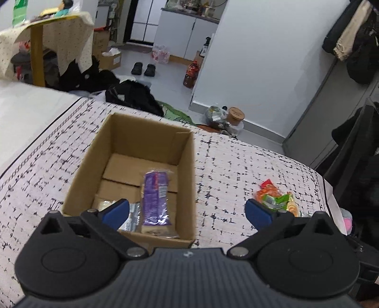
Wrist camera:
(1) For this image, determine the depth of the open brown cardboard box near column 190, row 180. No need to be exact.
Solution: Approx. 25 centimeters
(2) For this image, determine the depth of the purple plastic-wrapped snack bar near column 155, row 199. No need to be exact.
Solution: Approx. 27 centimeters
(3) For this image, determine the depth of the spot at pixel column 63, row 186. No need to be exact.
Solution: Approx. 26 centimeters
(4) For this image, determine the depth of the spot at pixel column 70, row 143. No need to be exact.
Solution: Approx. 34 centimeters
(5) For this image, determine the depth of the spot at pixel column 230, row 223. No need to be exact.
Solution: Approx. 31 centimeters
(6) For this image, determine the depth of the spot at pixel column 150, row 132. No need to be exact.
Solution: Approx. 32 centimeters
